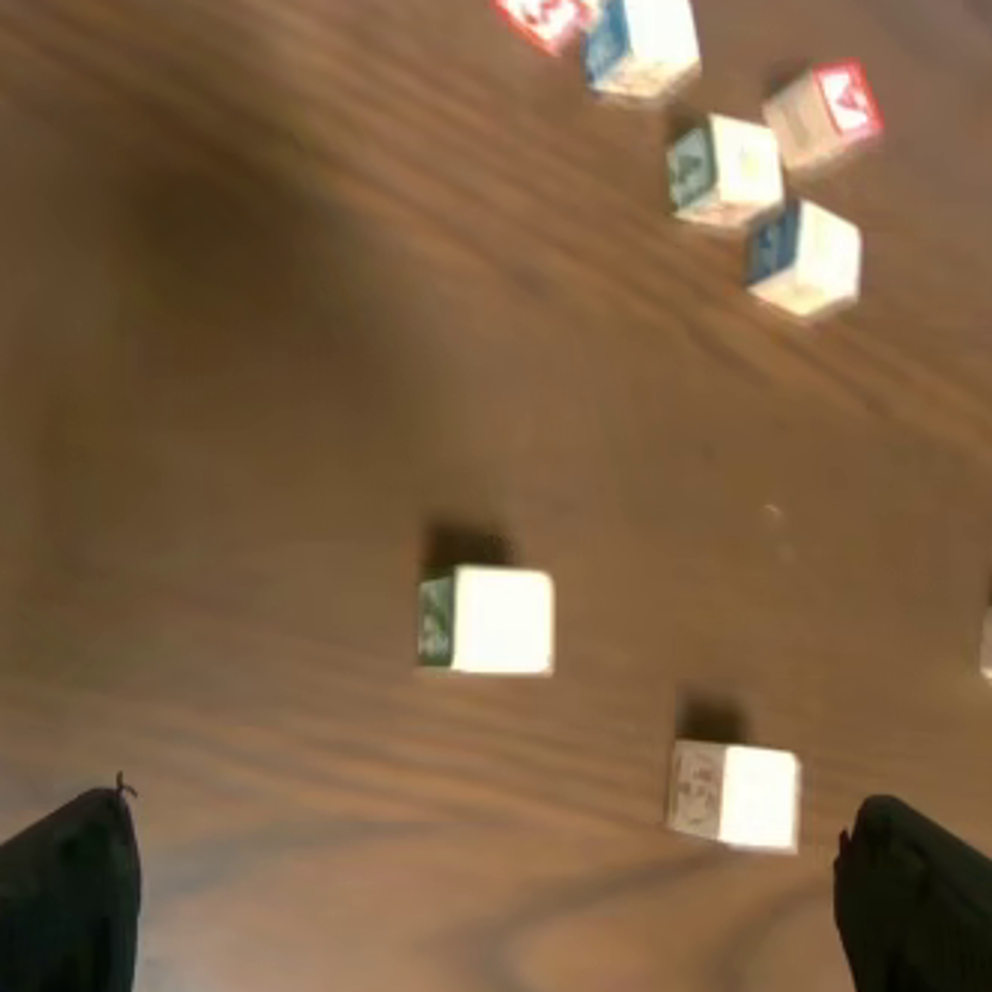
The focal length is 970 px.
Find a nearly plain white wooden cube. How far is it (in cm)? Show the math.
Position in the image: (805, 243)
Opposite edges: (805, 201), (805, 318)
Apparent span = 318 − 201 = 117 px
Real span ≈ 4.6 cm
Depth = focal length × real span ÷ apparent span = 970 × 4.6 ÷ 117 = 38.1 cm
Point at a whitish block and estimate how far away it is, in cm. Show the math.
Position in the image: (733, 781)
Opposite edges: (669, 789), (800, 803)
Apparent span = √((800 − 669)² + (803 − 789)²) = 132 px
Real span ≈ 4.3 cm
Depth = focal length × real span ÷ apparent span = 970 × 4.3 ÷ 132 = 31.6 cm
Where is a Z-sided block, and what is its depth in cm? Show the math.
Position in the image: (488, 602)
Opposite edges: (419, 620), (551, 620)
Apparent span = 551 − 419 = 132 px
Real span ≈ 4.0 cm
Depth = focal length × real span ÷ apparent span = 970 × 4.0 ÷ 132 = 29.4 cm
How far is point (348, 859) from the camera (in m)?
0.285
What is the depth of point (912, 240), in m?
0.443
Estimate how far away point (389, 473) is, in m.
0.309
